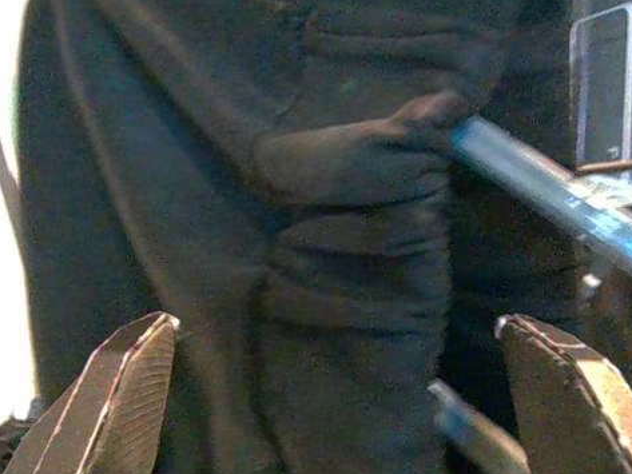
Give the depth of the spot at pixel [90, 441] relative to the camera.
about 68 mm
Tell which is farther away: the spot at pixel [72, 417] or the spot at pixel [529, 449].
the spot at pixel [529, 449]
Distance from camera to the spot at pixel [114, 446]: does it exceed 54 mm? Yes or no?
yes
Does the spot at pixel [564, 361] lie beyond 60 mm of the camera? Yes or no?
yes
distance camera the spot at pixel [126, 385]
about 79 mm
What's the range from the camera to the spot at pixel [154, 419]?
about 89 mm
